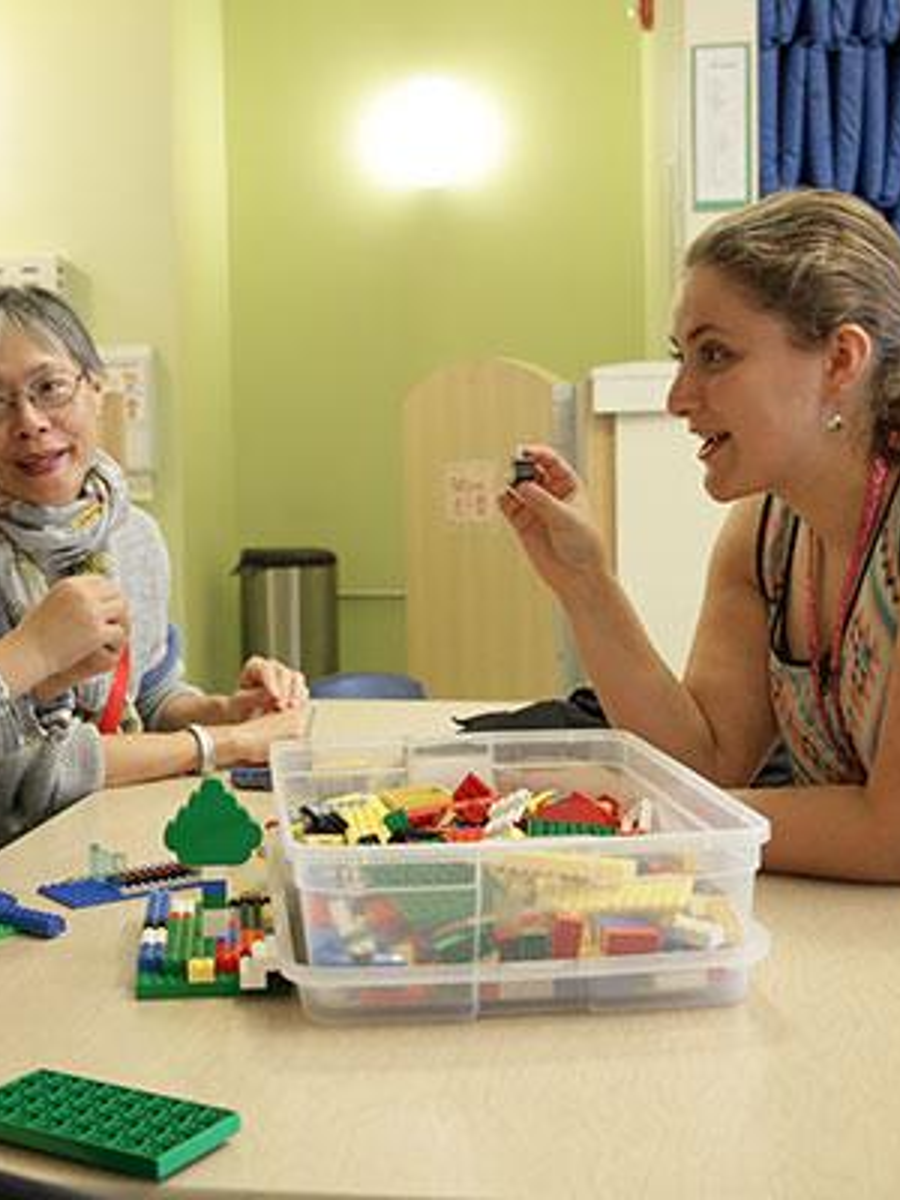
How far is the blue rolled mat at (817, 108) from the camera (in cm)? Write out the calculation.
Endpoints: (819, 48), (819, 187)
Physical size ≈ 34.1 cm
Size in the image = 187 - 48 = 139 px
Focal length ≈ 1510 px
Distance = focal length · physical size / size in the image = 1510 · 34.1 / 139 = 370.4 cm
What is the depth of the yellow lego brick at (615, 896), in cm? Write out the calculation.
Endpoints: (538, 898), (691, 894)
Physical size ≈ 10.5 cm
Size in the image = √((691 - 538)² + (898 - 894)²) = 153 px
Distance = focal length · physical size / size in the image = 1510 · 10.5 / 153 = 103.6 cm
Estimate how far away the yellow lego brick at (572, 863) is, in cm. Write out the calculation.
Endpoints: (494, 860), (637, 871)
Physical size ≈ 9.8 cm
Size in the image = √((637 - 494)² + (871 - 860)²) = 143 px
Distance = focal length · physical size / size in the image = 1510 · 9.8 / 143 = 103.5 cm
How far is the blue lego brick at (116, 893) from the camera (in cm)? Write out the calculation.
Endpoints: (44, 898), (197, 875)
Physical size ≈ 13.7 cm
Size in the image = √((197 - 44)² + (898 - 875)²) = 155 px
Distance = focal length · physical size / size in the image = 1510 · 13.7 / 155 = 133.5 cm
